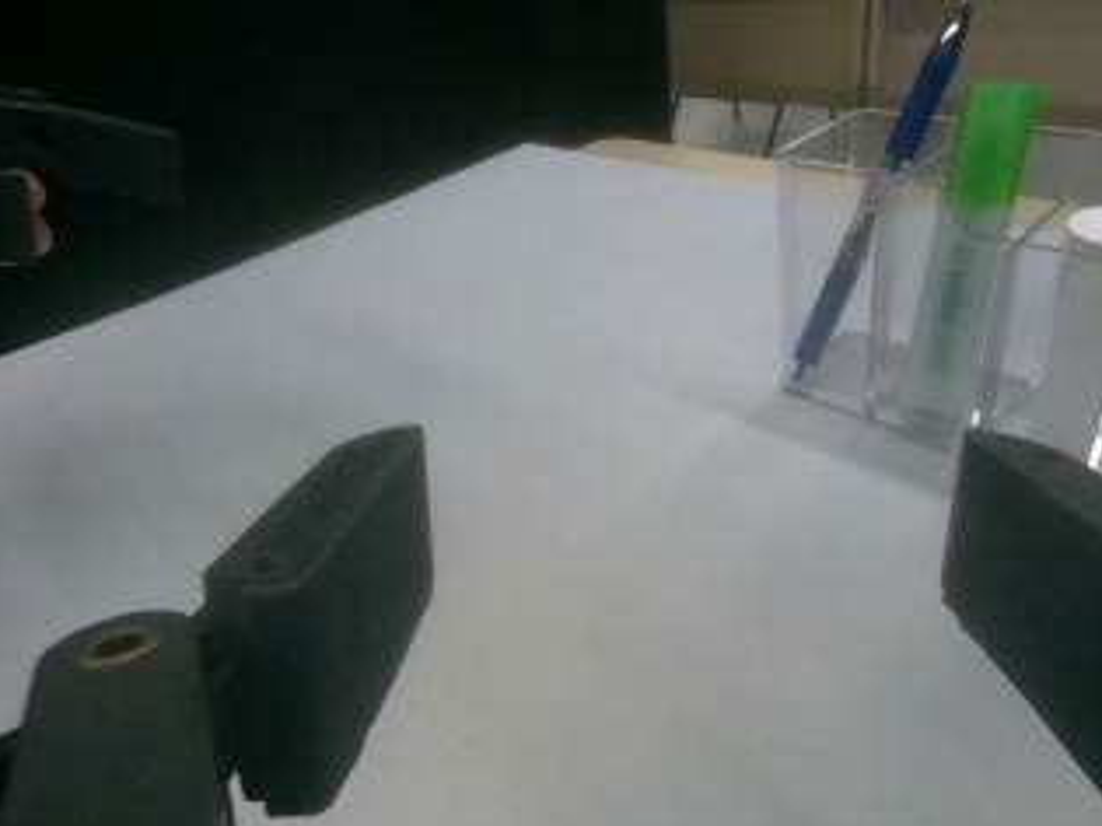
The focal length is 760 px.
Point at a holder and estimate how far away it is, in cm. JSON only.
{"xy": [1079, 295], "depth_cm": 22.0}
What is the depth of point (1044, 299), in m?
0.228
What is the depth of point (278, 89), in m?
1.023
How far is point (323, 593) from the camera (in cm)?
6.5
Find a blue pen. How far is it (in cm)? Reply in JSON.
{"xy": [942, 61], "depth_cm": 26.1}
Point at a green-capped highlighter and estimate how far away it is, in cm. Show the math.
Location: (998, 106)
Endpoints: (931, 435), (1003, 85)
Apparent span = sqrt((1003 - 931)^2 + (435 - 85)^2) = 357 px
True span ≈ 12.2 cm
Distance from the camera = focal length * true span / apparent span = 760 * 12.2 / 357 = 26.0 cm
